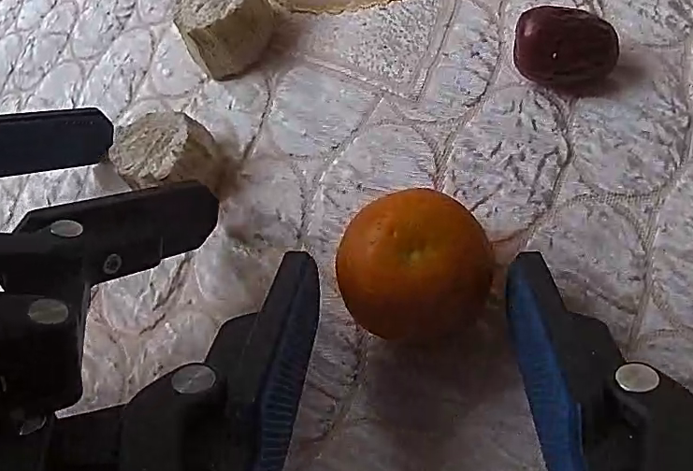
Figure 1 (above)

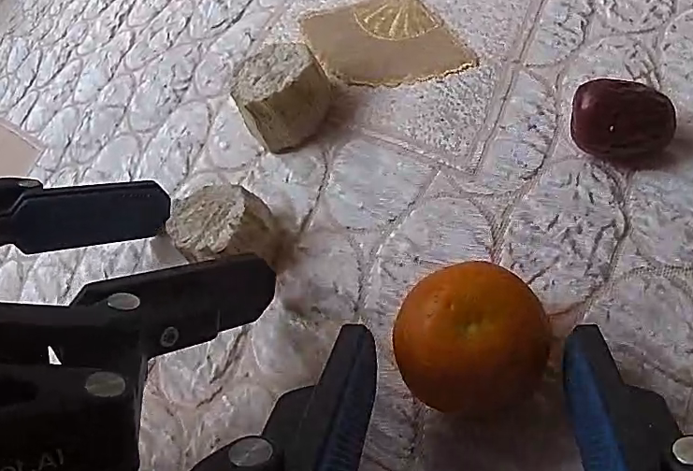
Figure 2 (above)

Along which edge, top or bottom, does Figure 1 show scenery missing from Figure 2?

bottom

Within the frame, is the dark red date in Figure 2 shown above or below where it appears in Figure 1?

below

